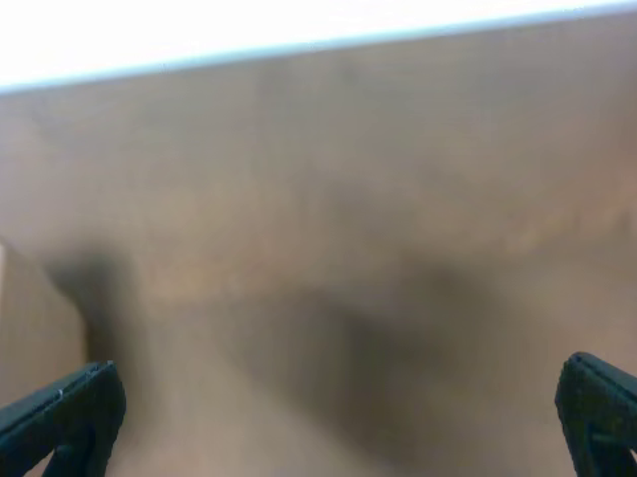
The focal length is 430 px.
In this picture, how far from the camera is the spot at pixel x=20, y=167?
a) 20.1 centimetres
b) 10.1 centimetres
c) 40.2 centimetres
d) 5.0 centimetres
c
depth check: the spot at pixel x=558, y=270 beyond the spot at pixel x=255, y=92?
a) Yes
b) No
b
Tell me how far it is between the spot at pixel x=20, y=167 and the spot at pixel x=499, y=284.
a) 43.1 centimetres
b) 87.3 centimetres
a
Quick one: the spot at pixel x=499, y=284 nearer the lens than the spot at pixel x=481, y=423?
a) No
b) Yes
a
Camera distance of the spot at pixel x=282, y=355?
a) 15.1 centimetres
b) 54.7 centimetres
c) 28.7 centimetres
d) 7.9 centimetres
c
